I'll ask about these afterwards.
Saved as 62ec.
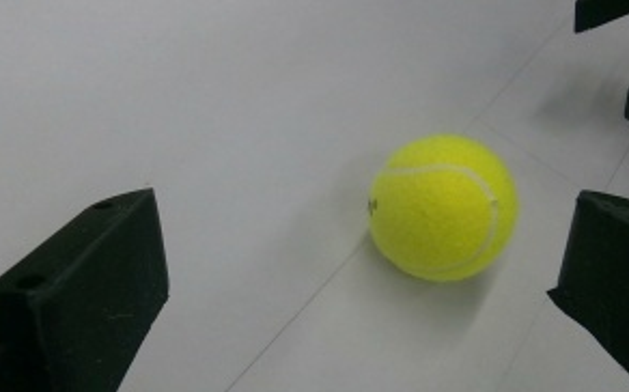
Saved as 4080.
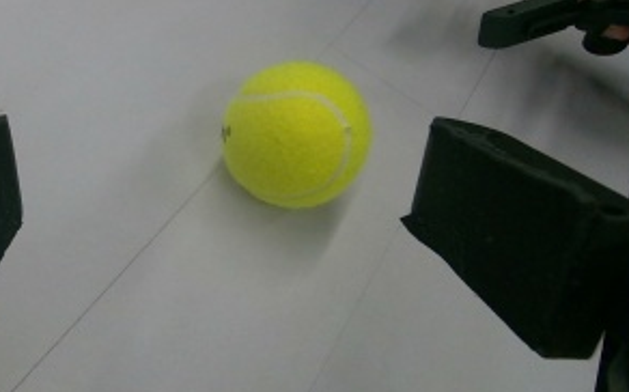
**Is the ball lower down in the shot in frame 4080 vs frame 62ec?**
No.

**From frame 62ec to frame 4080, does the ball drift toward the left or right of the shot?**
Left.

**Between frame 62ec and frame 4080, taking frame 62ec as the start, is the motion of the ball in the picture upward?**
Yes.

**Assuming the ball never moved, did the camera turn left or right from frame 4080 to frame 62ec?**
Left.

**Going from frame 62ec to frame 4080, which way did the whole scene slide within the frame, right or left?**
Left.

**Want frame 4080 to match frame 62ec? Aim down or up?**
Up.

